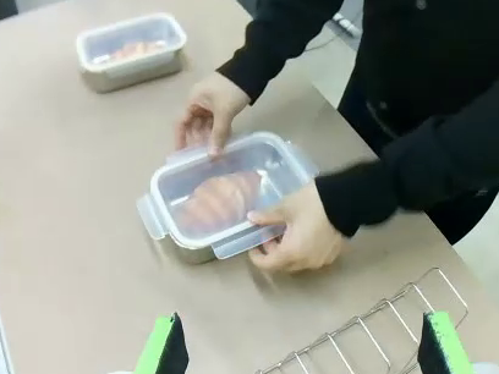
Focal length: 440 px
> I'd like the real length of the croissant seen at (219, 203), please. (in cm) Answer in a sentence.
The longest visible dimension of the croissant seen at (219, 203) is 11.3 cm.
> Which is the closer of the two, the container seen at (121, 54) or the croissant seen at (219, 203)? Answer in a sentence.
Measured from the camera, the closer of the container seen at (121, 54) and the croissant seen at (219, 203) is the croissant.
